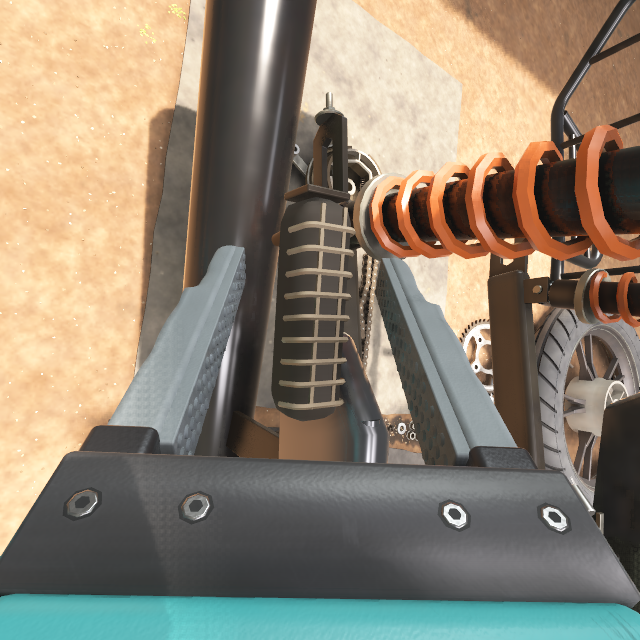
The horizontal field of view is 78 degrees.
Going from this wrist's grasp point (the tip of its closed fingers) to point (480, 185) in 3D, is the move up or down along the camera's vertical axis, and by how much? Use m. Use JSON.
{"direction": "up", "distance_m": 0.039}

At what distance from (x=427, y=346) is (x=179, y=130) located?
59.2 cm

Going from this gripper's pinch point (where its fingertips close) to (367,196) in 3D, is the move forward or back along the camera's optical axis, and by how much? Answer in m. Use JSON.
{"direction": "forward", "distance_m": 0.072}

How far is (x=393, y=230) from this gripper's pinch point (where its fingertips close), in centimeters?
9.0

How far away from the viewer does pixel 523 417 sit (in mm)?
417

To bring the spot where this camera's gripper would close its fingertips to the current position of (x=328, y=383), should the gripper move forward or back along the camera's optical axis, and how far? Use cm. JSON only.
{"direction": "back", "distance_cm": 2.0}

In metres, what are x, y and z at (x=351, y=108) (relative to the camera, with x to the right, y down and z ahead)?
(0.060, -0.400, 0.744)

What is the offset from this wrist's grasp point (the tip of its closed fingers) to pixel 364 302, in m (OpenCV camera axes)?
(0.085, -0.011, 0.552)

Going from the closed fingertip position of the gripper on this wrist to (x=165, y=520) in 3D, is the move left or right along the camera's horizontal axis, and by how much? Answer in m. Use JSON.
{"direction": "left", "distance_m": 0.017}

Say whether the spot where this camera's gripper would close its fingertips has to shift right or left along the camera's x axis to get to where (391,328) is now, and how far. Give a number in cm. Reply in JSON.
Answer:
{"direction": "right", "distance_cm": 2.8}

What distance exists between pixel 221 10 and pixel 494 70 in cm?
97.0

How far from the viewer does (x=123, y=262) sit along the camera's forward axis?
1.748 ft

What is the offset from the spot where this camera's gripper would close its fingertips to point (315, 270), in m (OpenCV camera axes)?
(0.002, 0.003, -0.027)

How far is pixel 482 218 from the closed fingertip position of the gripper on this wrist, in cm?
7.9

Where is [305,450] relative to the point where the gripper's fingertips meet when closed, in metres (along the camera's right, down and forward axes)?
(-0.004, 0.087, 0.031)

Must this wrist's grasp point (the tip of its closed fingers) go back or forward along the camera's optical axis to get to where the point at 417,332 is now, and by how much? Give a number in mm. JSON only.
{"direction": "back", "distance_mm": 49}

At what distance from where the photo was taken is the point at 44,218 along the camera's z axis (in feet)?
1.60

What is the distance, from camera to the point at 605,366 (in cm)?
124.1

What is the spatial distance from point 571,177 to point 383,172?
674mm

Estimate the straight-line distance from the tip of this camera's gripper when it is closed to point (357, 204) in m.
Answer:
0.09
